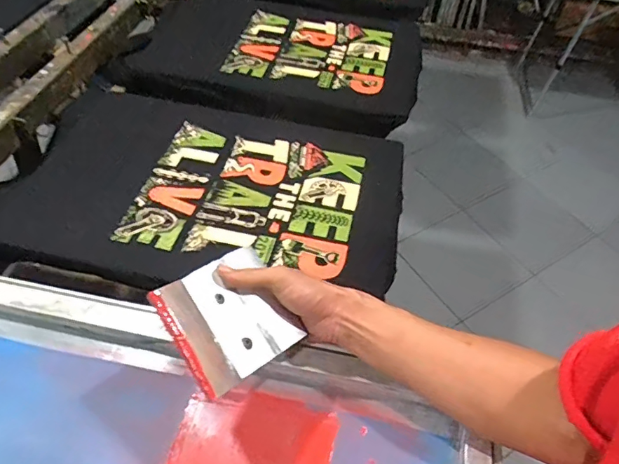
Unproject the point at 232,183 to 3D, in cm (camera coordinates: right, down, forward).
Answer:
(-13.1, -8.2, 79.3)

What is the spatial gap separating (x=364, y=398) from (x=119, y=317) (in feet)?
0.97

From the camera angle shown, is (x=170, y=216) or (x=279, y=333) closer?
(x=279, y=333)

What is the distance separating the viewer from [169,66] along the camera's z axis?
1.03 m

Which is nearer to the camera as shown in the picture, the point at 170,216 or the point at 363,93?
the point at 170,216

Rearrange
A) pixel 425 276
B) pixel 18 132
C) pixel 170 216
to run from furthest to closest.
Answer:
pixel 425 276, pixel 18 132, pixel 170 216

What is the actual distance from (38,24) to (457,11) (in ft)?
6.59

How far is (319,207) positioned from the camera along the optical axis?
76.9 cm

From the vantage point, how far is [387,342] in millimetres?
462

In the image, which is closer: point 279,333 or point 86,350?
point 279,333

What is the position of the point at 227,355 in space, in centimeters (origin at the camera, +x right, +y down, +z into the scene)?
(-7.6, 11.4, 43.2)

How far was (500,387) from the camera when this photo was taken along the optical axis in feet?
1.40

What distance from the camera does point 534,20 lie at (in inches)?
97.57

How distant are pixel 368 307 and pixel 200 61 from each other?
772 millimetres

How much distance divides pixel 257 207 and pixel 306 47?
51.8 centimetres

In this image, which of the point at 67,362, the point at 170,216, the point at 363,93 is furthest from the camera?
the point at 363,93

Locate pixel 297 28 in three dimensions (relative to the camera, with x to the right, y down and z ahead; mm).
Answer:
(-29, -492, 1136)

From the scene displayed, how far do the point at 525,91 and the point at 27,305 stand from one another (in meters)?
2.67

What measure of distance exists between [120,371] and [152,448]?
0.325 feet

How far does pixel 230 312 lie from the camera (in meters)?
0.45

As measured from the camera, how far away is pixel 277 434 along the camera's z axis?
1.611 ft

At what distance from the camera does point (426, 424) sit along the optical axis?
1.616ft

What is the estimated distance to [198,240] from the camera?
708 mm
